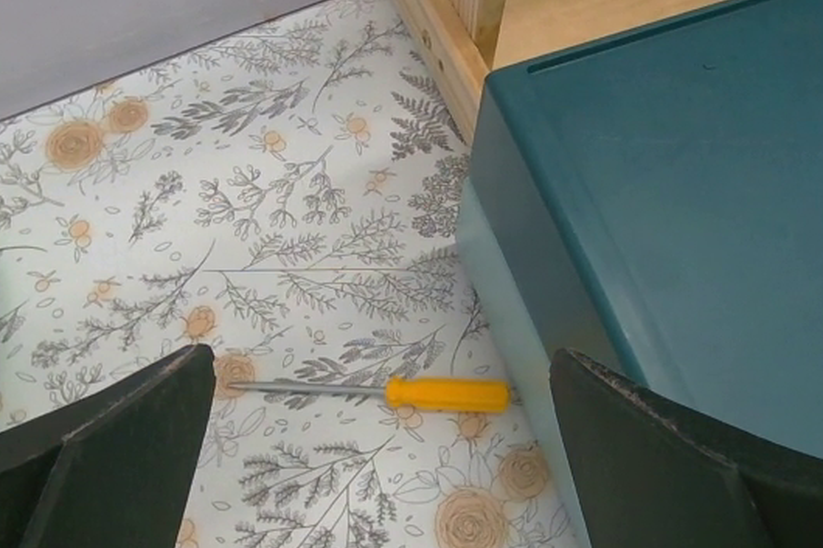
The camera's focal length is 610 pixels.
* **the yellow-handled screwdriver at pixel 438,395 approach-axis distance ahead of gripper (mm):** 88
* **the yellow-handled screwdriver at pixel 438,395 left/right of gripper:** right
